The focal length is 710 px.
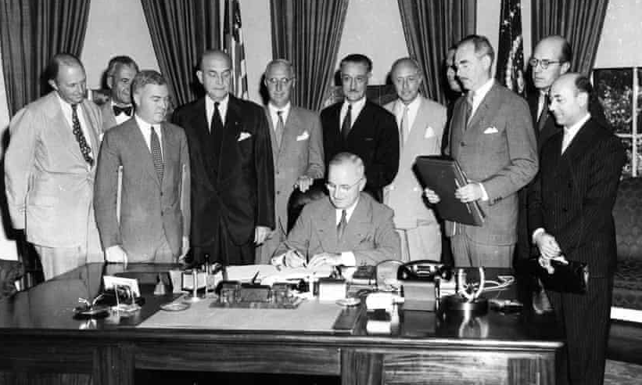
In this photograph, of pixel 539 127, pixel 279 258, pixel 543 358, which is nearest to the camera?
pixel 543 358

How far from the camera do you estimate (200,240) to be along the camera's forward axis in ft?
15.6

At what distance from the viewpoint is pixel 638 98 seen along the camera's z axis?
6.19 metres

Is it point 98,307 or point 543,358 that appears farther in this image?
point 98,307

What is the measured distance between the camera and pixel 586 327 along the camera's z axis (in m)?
3.69

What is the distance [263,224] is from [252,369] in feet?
7.28

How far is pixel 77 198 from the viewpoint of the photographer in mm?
4648

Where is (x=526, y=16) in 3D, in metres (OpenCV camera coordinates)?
(1.91, -1.63, 6.56)

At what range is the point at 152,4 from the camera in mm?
7398

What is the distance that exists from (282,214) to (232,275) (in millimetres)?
1663

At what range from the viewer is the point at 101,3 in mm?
7394

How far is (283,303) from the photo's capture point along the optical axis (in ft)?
9.48

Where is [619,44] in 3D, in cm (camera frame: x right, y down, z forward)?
(264, -130, 624)

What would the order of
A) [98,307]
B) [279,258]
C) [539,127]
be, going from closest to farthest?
[98,307] → [279,258] → [539,127]

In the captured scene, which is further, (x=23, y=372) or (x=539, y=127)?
(x=539, y=127)

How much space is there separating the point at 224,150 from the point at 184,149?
352 millimetres

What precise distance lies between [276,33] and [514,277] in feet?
15.5

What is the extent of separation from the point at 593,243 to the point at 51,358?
2656mm

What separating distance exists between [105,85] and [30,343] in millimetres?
5170

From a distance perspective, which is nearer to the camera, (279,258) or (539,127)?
(279,258)

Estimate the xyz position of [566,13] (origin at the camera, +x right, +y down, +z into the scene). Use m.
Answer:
(2.17, -1.58, 6.22)

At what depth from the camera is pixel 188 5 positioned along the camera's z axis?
24.0ft

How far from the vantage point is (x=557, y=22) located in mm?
6267
